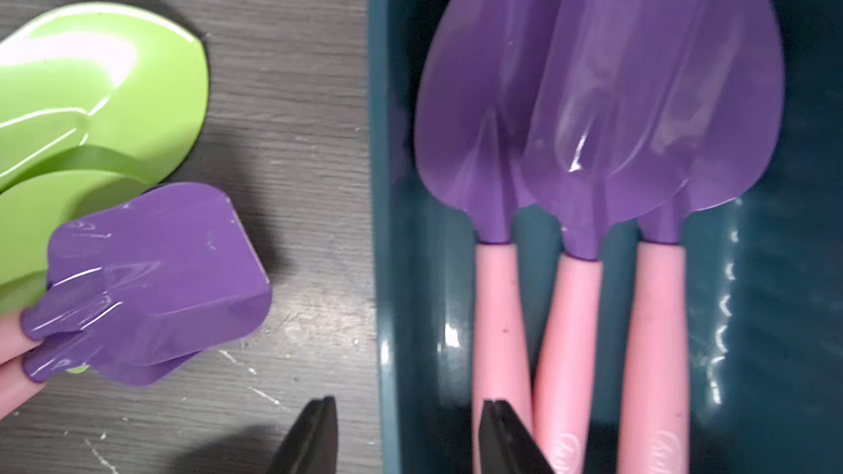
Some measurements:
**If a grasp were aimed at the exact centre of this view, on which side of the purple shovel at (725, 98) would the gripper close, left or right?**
Left.

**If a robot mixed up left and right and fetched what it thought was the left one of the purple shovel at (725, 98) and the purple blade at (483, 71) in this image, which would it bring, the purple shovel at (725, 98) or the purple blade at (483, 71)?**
The purple shovel.

